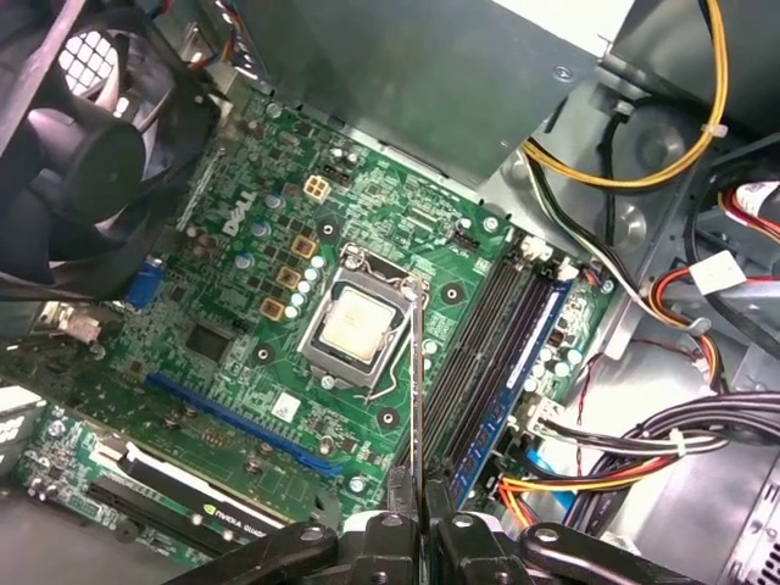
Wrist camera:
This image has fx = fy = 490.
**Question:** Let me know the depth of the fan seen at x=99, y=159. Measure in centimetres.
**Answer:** Estimated at 15.0 centimetres.

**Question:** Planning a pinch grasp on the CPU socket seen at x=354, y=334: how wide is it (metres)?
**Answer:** That'd be about 0.047 metres.

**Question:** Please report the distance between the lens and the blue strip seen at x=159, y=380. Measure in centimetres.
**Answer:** Somewhere near 24.6 centimetres.

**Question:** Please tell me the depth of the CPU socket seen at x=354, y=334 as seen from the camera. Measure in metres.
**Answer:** Maybe 0.254 metres.

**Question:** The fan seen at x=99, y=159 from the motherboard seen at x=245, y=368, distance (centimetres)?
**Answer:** It's about 13.6 centimetres.

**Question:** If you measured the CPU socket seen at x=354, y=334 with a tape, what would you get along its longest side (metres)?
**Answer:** Estimated 0.067 metres.

